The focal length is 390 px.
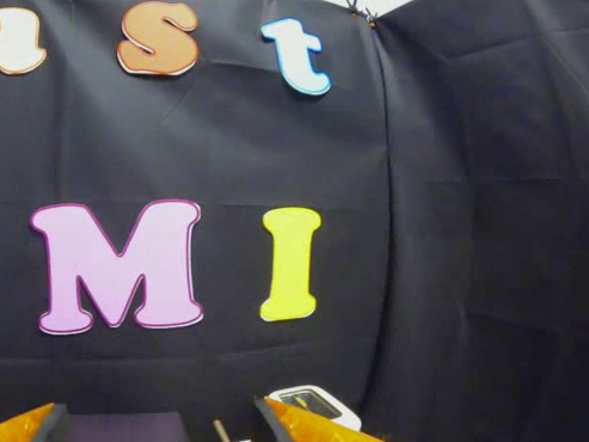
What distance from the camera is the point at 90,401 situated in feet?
2.324

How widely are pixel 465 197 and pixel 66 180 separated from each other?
104.5cm

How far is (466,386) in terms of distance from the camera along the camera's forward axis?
0.972 meters

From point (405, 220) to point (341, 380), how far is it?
1.839ft

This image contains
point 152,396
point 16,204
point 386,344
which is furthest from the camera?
point 386,344

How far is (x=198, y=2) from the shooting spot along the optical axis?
93.8 cm

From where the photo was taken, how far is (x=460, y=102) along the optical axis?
3.504 ft

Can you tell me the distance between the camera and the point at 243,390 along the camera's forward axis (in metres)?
0.897

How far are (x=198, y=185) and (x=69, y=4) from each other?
669 millimetres

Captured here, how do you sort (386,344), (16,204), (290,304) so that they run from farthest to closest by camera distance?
(386,344) → (290,304) → (16,204)

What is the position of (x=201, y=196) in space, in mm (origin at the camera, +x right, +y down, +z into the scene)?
(-212, -66, 883)

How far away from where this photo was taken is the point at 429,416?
3.328 feet

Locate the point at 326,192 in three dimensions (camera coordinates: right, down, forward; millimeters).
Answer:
(90, -86, 1060)

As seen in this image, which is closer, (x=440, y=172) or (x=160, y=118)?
(x=160, y=118)

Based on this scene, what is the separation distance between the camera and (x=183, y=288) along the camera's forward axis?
83.9cm

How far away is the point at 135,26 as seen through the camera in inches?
33.26

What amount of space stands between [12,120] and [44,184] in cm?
19.7

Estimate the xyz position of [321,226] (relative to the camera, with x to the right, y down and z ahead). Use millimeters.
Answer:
(74, 15, 1041)

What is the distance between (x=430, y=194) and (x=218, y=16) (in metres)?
0.832

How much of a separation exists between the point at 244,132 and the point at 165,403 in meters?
0.785

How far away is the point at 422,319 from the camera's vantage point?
43.21 inches

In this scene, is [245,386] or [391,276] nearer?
[245,386]

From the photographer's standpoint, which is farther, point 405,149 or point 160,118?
point 405,149
